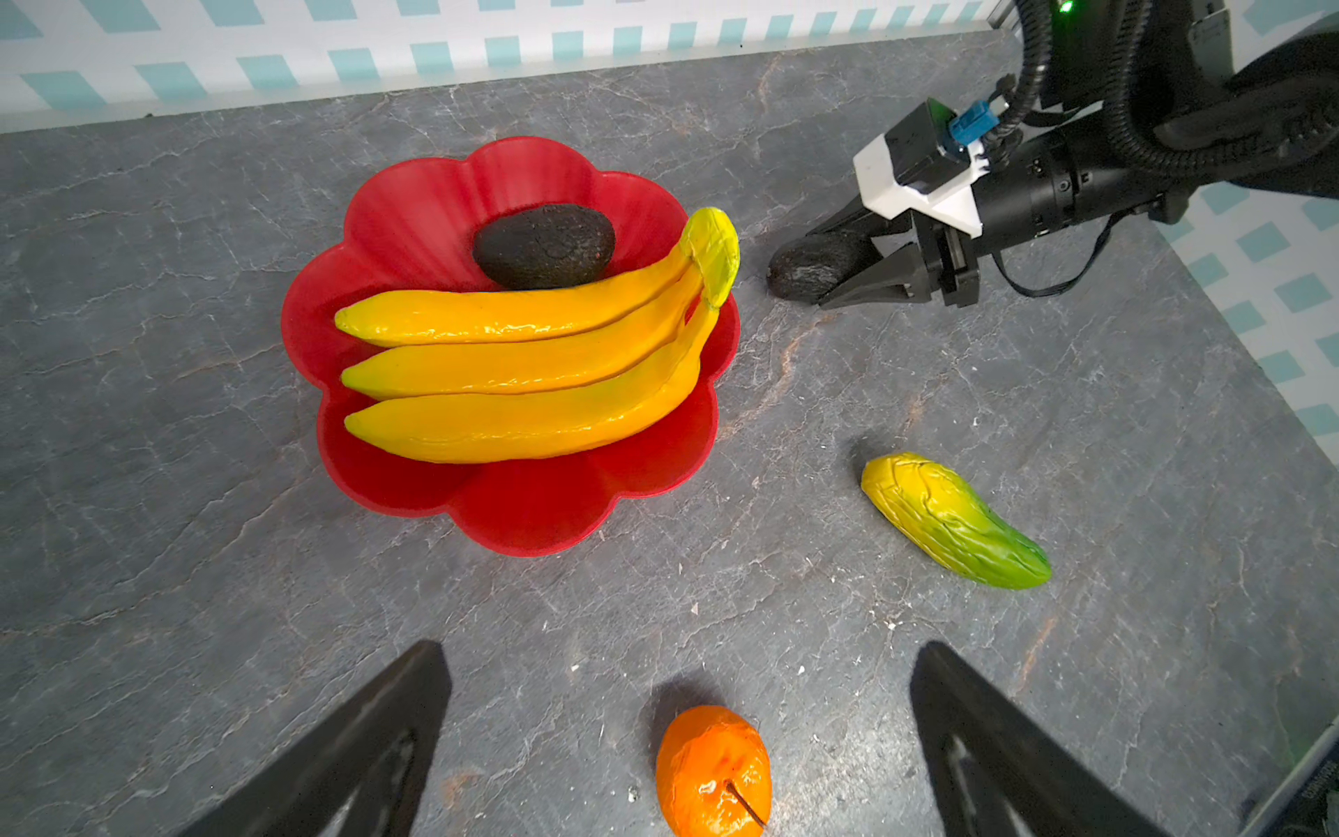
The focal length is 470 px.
Which direction would be a mistaken instruction for sliding from the yellow-green fruit at (927, 501) over to the small orange at (713, 765) in this image, left or right?
Answer: right
From the camera's view, which of right or left makes the statement 'the small orange at (713, 765) lies to the ___ of the yellow-green fruit at (927, 501)' true?
Answer: left
